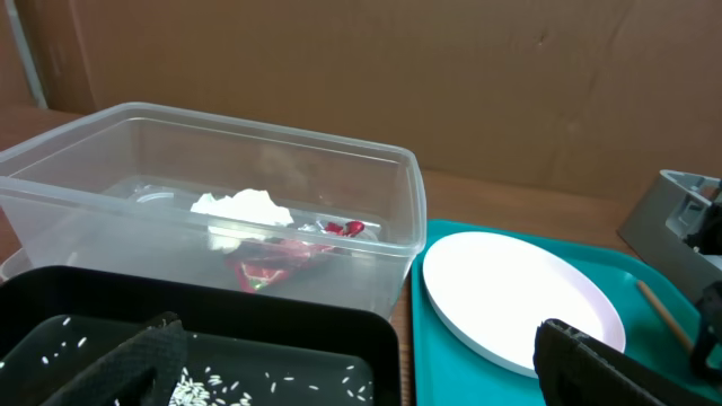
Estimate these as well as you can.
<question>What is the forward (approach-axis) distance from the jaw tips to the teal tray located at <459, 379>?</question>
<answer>121 mm or so.</answer>
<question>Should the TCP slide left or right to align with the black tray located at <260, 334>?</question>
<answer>My answer: left.</answer>
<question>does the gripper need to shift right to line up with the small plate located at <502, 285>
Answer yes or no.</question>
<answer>yes</answer>
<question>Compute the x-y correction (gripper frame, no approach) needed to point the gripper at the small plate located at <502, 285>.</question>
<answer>The gripper should go 144 mm right and 169 mm down.</answer>
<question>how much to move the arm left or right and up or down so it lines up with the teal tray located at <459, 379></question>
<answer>About 75 mm right and 171 mm down.</answer>
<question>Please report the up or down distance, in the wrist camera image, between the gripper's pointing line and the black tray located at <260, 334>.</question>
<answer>137 mm down.</answer>
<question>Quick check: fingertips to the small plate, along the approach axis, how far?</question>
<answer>230 mm along the approach axis.</answer>
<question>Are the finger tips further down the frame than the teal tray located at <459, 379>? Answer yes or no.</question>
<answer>No.</answer>
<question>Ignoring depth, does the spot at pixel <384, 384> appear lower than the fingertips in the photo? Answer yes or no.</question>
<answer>Yes.</answer>
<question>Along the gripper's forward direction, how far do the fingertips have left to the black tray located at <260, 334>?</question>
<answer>133 mm more.</answer>
